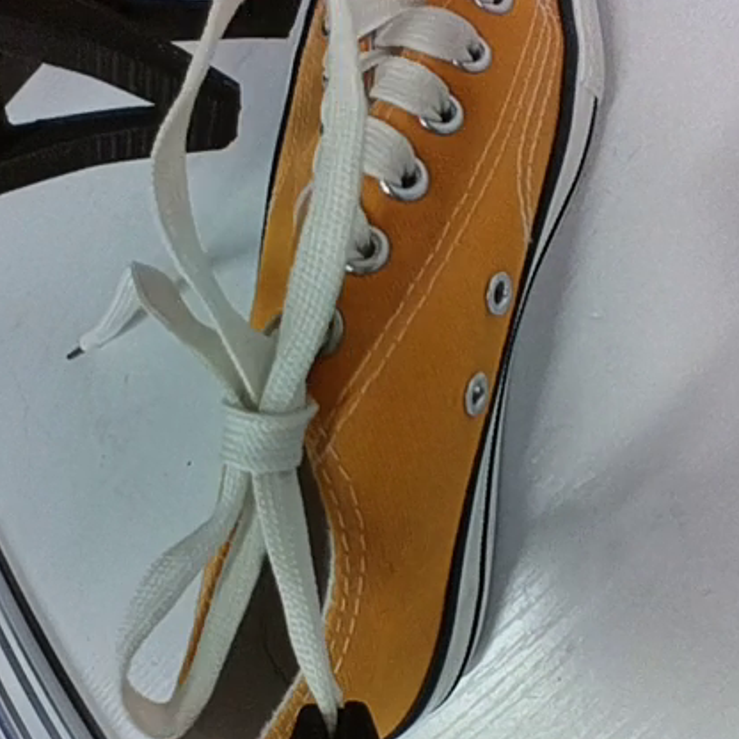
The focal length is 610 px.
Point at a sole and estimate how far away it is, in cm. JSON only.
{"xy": [466, 608], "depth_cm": 13.4}
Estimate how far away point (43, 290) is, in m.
0.267
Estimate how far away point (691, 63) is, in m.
0.125
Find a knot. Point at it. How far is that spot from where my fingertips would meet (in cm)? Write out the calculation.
Where the fingertips would meet: at (350, 721), depth ~ 9.4 cm
Knot: at (262, 439), depth ~ 9.2 cm
Forward = object depth - fingertip depth = 9.2 - 9.4 = -0.2 cm
Right of the fingertips ~ -1.4 cm
Down from the fingertips ~ -4.7 cm
Straight-line distance = sqrt(forward**2 + right**2 + down**2) = sqrt((-0.2)**2 + (-1.4)**2 + (-4.7)**2) = 4.9 cm
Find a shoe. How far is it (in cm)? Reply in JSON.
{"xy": [434, 139], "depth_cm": 11.0}
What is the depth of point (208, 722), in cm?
11.3
